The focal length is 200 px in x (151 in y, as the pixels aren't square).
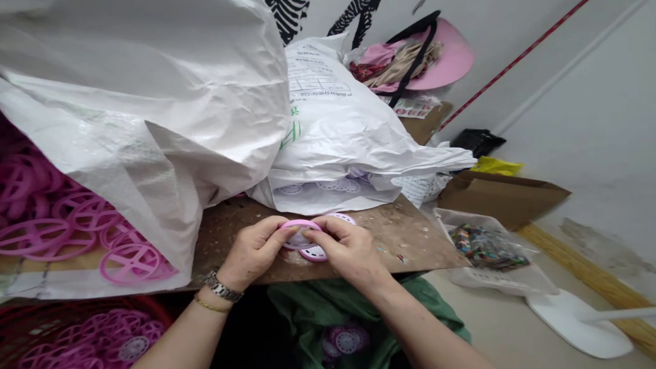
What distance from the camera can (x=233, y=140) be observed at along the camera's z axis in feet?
0.779

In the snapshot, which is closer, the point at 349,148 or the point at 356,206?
the point at 349,148

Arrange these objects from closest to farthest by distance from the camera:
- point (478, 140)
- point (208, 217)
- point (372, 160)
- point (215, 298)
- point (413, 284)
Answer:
point (215, 298), point (208, 217), point (372, 160), point (413, 284), point (478, 140)

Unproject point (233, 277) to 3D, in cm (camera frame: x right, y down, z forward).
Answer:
(-10.8, 14.2, 20.3)

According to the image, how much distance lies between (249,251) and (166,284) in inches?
5.70

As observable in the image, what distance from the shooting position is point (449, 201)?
161.2 centimetres

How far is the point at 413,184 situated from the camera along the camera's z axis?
3.884 feet

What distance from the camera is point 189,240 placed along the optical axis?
0.665 ft

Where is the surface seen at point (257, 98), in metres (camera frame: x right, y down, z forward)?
(-0.095, -0.152, 0.266)

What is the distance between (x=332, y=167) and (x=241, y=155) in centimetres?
21.3

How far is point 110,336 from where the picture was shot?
407 millimetres

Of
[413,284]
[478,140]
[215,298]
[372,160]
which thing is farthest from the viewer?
[478,140]

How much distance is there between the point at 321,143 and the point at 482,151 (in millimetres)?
2072

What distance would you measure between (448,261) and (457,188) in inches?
53.64

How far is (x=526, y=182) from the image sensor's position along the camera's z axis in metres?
1.534

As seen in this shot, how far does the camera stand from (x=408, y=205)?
1.667 feet

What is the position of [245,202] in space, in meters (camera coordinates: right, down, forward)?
(-0.177, 0.049, 0.400)

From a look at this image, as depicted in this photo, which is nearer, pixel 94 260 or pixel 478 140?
pixel 94 260

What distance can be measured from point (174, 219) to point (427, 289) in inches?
29.65

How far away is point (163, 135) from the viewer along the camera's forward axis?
0.142 metres

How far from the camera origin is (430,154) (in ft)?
1.397

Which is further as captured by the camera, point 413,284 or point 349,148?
point 413,284

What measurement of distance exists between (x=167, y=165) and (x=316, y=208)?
11.89 inches
